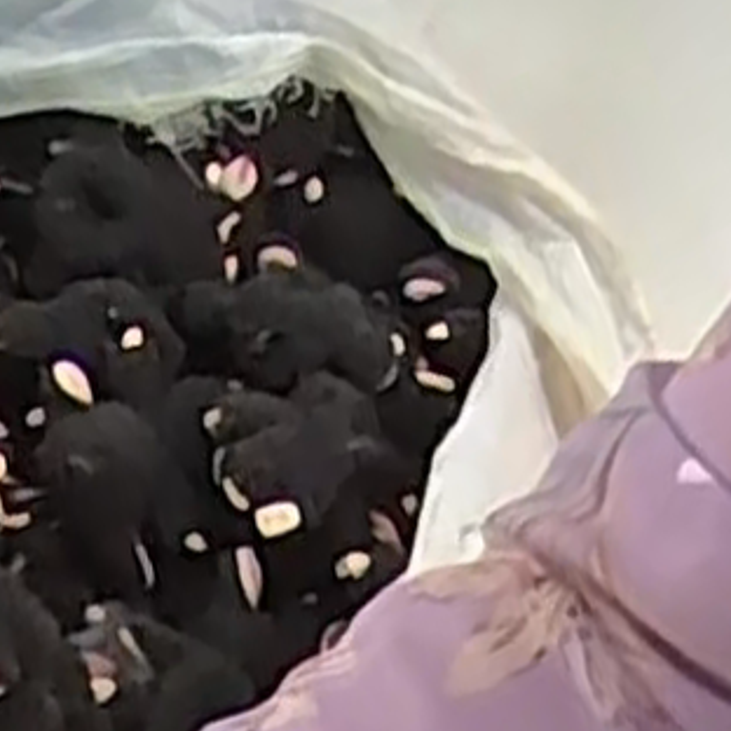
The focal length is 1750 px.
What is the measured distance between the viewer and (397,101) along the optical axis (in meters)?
1.027

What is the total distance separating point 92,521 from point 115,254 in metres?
0.163

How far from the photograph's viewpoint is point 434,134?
3.402ft

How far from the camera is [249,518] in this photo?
93.9cm

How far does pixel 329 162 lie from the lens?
1.111 m

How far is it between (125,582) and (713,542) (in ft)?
2.289

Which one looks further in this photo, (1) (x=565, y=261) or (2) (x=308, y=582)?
(1) (x=565, y=261)

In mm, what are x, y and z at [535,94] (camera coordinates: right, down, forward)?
(130, -206, 1318)

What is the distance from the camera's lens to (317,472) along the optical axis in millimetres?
965

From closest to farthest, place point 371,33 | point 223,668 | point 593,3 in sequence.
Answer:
point 223,668
point 371,33
point 593,3

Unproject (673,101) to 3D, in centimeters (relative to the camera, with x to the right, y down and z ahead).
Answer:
(23.6, -20.1, 131.7)

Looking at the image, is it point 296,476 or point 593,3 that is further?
point 593,3

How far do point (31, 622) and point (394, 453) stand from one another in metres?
0.225

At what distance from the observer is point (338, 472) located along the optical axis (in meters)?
0.969

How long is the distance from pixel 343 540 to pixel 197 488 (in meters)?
0.103

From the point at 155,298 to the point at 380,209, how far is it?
0.524 feet

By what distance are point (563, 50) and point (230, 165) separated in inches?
15.13

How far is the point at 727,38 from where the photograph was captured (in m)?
1.355

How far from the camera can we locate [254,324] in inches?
41.40

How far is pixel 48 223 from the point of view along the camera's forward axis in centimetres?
105.3

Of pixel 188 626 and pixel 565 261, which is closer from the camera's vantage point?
pixel 188 626

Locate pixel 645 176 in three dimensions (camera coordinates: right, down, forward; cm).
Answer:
(20.7, -13.9, 127.8)

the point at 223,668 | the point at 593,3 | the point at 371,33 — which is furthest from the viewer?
the point at 593,3
